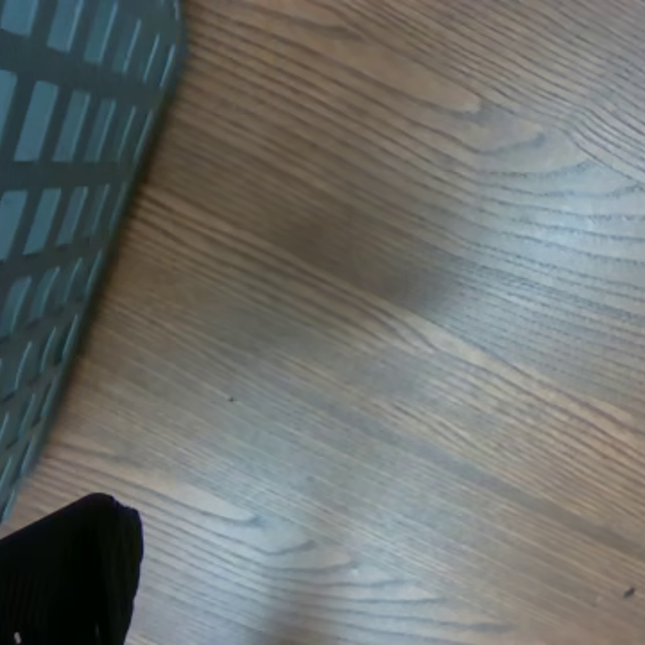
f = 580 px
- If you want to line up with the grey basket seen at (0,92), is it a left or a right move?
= left
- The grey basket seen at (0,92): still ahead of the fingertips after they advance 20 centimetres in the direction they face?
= no
